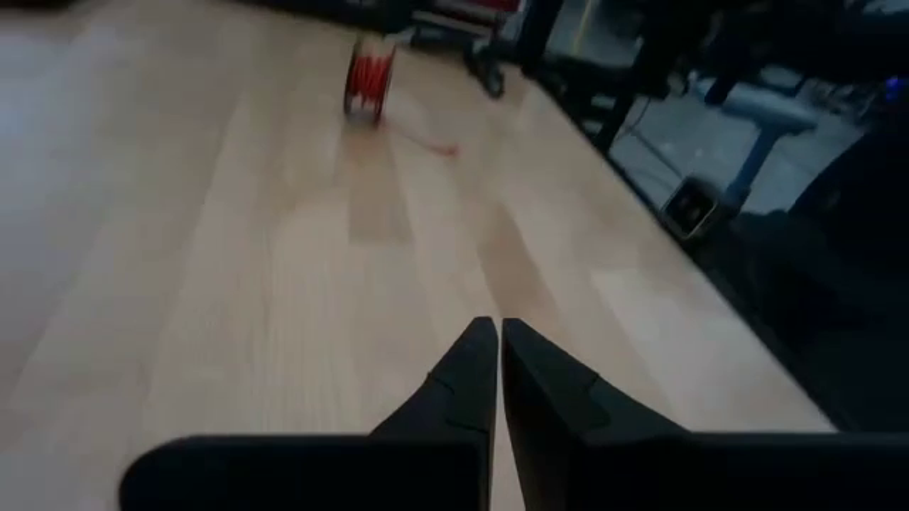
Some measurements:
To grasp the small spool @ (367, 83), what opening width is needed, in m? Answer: 0.039 m
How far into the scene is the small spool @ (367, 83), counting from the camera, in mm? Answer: 411 mm
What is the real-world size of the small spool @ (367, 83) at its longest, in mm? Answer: 68 mm
